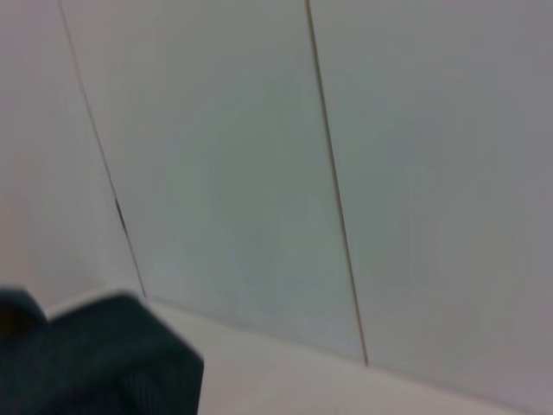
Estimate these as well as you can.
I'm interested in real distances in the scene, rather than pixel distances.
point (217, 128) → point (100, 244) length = 13.7 inches
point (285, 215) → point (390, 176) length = 4.9 inches
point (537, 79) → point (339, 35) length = 5.7 inches
